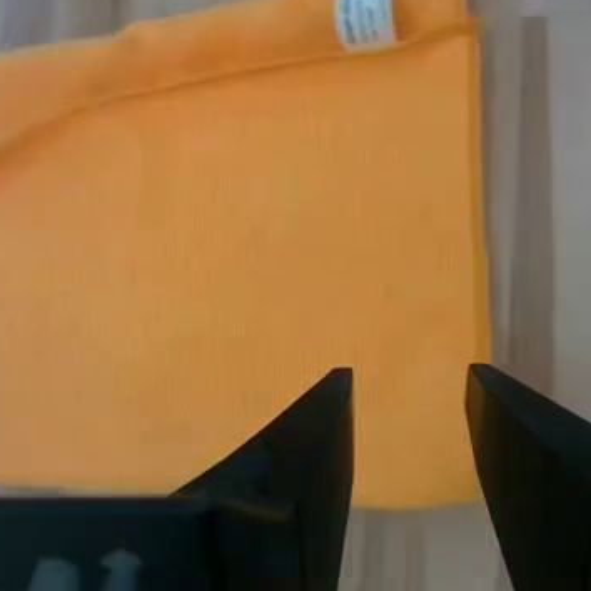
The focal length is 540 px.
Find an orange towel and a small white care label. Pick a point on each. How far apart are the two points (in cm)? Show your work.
Orange towel: pixel (169, 204), depth ≈ 23.4 cm
Small white care label: pixel (358, 30), depth ≈ 21.1 cm
Gap across the image ≈ 10.4 cm
Depth gap = 23.4 - 21.1 = 2.3 cm
Straight-line distance = √(gap across the image² + depth gap²) = √(10.4² + 2.3²) = 10.7 cm
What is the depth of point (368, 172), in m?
0.208
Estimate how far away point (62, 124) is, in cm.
25.7
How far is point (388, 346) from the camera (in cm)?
20.0
